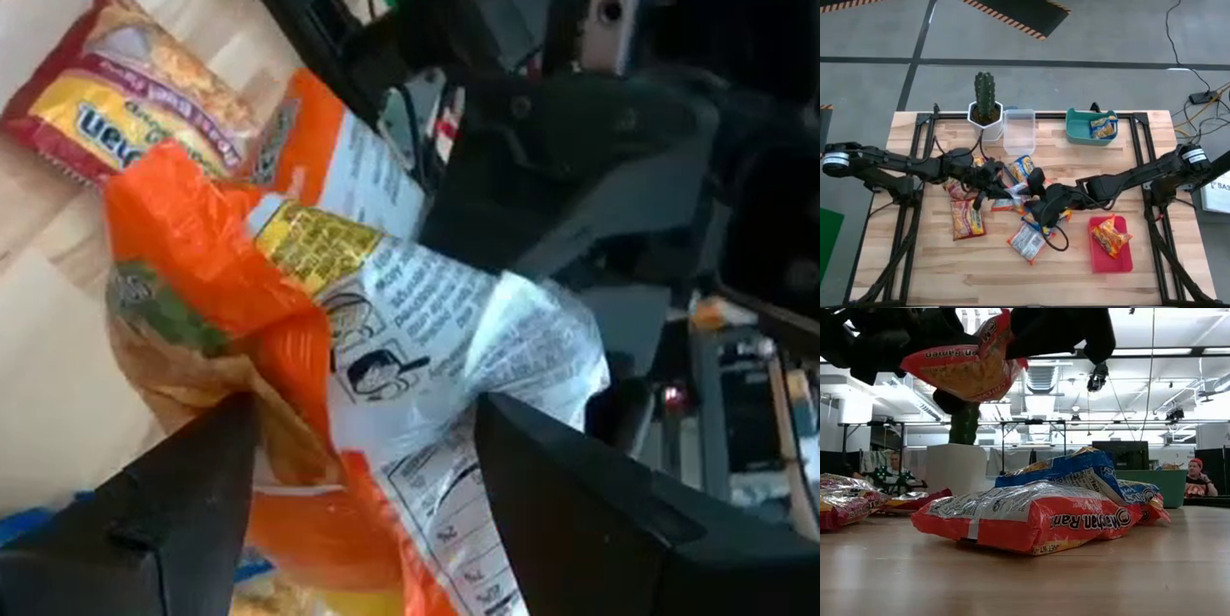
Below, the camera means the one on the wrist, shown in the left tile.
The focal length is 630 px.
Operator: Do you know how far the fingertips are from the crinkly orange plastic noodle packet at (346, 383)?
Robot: 16mm
